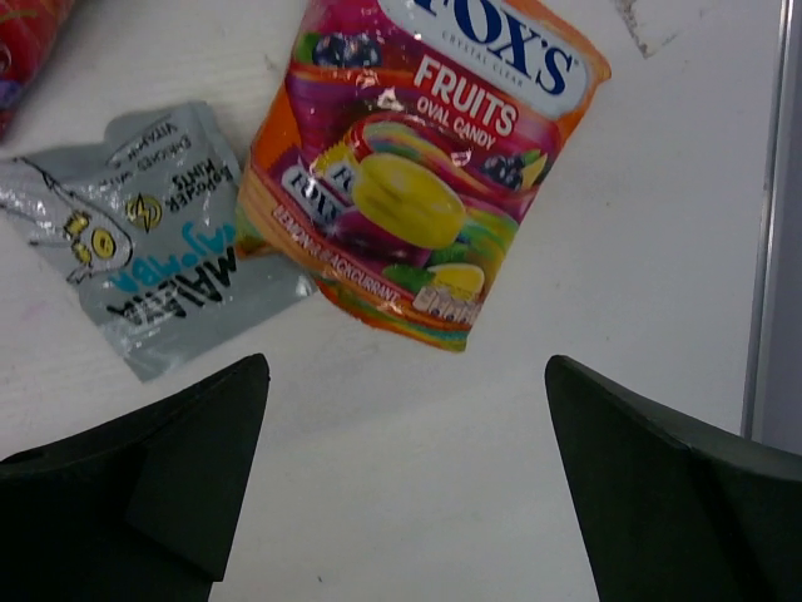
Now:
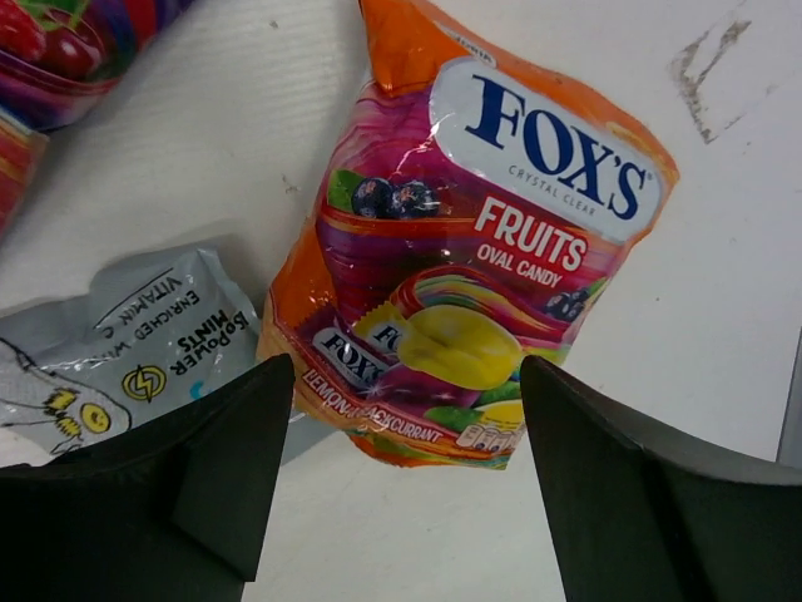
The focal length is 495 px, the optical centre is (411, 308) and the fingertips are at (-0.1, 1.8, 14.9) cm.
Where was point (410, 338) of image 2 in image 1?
[363, 183]
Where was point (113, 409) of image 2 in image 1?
[118, 235]
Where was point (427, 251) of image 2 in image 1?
[373, 98]
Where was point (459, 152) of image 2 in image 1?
[398, 14]
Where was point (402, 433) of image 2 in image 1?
[362, 285]
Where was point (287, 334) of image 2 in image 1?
[261, 176]
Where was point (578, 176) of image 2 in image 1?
[505, 49]
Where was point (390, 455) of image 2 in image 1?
[354, 311]
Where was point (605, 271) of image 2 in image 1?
[539, 143]
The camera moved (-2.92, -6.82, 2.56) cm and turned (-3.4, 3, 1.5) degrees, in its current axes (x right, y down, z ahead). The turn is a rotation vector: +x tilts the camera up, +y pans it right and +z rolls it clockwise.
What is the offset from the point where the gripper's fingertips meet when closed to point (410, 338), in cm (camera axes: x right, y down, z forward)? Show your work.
Match in image 1: (363, 183)
Lens distortion: small
Corrected for the turn = (363, 183) rotated by (3.4, -3, -1.5) degrees = (332, 152)
Shift in y = 152 − 338 = -186 px
Pixels from centre = 152 − 308 = -156 px
Depth = (focal length × move down − pixels from centre × move ahead) ÷ shift = (495 × (-6.82) − (-156) × 2.56) ÷ (-186) = (-3375.9 − (-399.36)) ÷ (-186) = -2976.54 ÷ (-186) = 16.0 cm
Right of the camera = (x − centre x) × depth ÷ focal length = (410 − 411) × 16.0 ÷ 495 = 0.0 cm
Down from the camera = (y − centre y) × depth ÷ focal length = (338 − 308) × 16.0 ÷ 495 = 1.0 cm
Offset = (right, down, depth) − fingertips = (0.0, 1.0, 16.0) − (-0.1, 1.8, 14.9) = (0.1, -0.8, 1.1) cm
Would closing now pinch that exact spot? maybe
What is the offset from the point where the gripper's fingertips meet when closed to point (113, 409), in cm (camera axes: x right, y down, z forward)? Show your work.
Match in image 1: (118, 235)
Lens distortion: small
Corrected for the turn = (118, 235) rotated by (3.4, -3, -1.5) degrees = (76, 210)
Shift in y = 210 − 409 = -199 px
Pixels from centre = 210 − 308 = -98 px
Depth = (focal length × move down − pixels from centre × move ahead) ÷ shift = (495 × (-6.82) − (-98) × 2.56) ÷ (-199) = (-3375.9 − (-250.88)) ÷ (-199) = -3125.02 ÷ (-199) = 15.7 cm
Right of the camera = (x − centre x) × depth ÷ focal length = (113 − 411) × 15.7 ÷ 495 = -9.5 cm
Down from the camera = (y − centre y) × depth ÷ focal length = (409 − 308) × 15.7 ÷ 495 = 3.2 cm
Offset = (right, down, depth) − fingertips = (-9.5, 3.2, 15.7) − (-0.1, 1.8, 14.9) = (-9.4, 1.4, 0.8) cm
Would closing now pinch that exact spot? no
